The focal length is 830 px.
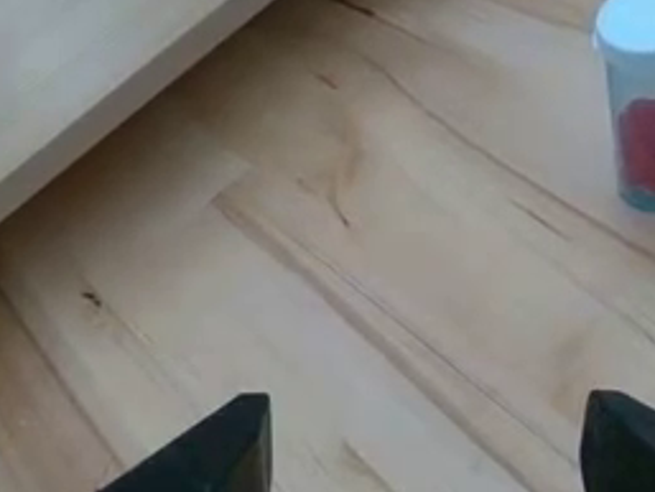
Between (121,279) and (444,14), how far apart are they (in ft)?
0.517

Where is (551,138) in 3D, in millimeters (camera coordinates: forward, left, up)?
(267, -73, 34)

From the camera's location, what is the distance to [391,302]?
9.85 inches

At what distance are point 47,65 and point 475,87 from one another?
155 millimetres

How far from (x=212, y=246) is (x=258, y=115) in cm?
6.1

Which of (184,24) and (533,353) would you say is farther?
(184,24)

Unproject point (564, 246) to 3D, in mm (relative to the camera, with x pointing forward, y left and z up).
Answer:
(242, -70, 0)

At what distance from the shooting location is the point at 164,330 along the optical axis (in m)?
0.273

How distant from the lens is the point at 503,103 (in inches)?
11.16

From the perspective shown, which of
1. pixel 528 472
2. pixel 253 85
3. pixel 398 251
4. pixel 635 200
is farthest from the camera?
pixel 253 85

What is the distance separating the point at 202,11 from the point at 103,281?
0.331ft

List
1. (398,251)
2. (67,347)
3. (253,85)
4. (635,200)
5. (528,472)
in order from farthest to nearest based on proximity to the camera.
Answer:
1. (253,85)
2. (67,347)
3. (398,251)
4. (635,200)
5. (528,472)

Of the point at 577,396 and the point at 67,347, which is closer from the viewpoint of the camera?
the point at 577,396

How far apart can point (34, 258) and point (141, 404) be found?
0.292 feet

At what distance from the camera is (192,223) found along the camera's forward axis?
0.298 metres

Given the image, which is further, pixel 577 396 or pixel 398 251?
pixel 398 251

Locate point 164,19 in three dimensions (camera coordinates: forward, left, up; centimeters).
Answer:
(29.9, 5.7, 8.0)

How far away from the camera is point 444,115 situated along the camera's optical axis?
0.949 feet

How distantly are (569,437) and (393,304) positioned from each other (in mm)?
66

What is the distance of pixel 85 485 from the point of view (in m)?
0.247

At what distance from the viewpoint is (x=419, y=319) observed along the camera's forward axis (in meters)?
0.243

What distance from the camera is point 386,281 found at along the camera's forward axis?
25.5cm

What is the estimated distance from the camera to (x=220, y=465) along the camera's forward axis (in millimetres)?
82
